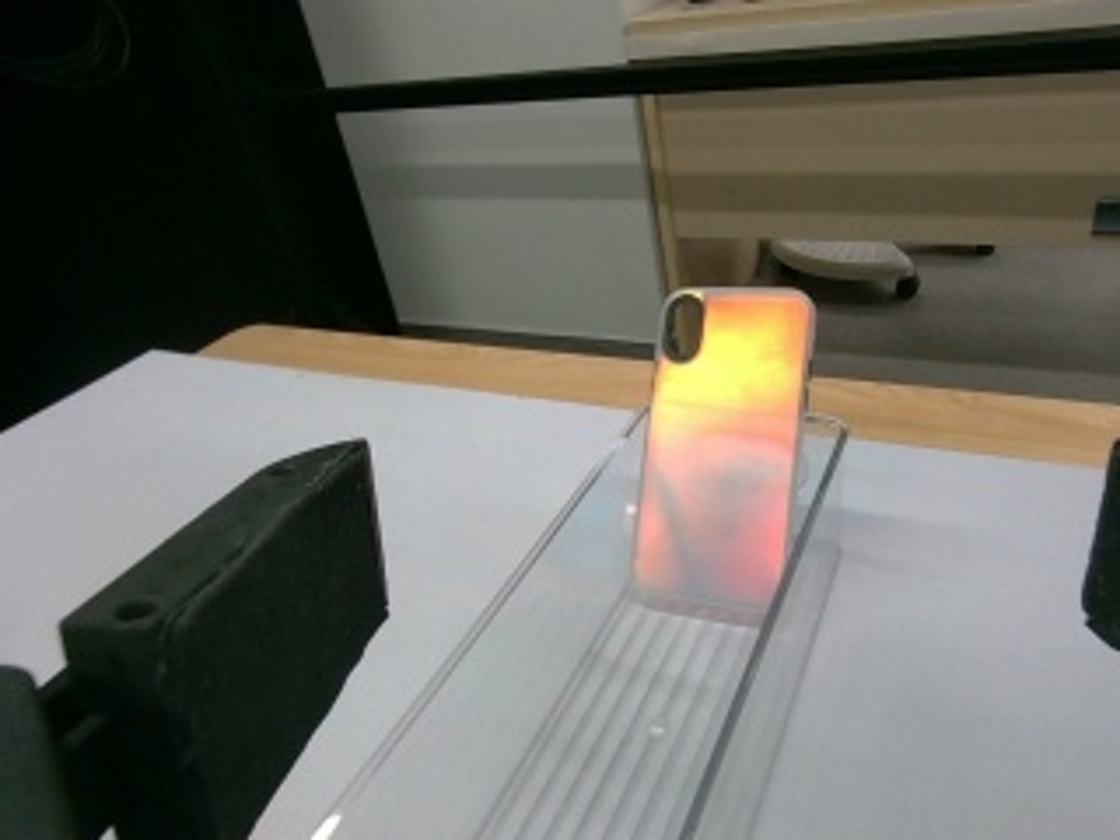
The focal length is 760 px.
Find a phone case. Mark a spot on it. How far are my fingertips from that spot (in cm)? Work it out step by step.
Where the fingertips would meet: pixel (722, 462), depth: about 11.2 cm
Phone case: pixel (729, 393), depth: about 34.6 cm
Forward = object depth - fingertip depth = 34.6 - 11.2 = 23.4 cm
Right of the fingertips: about 2.2 cm
Down from the fingertips: about -1.7 cm
Straight-line distance = sqrt(forward^2 + right^2 + down^2) = sqrt(23.4^2 + 2.2^2 + (-1.7)^2) = 23.6 cm
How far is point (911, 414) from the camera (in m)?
0.49
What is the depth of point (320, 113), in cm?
139.9
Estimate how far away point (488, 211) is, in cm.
170.9
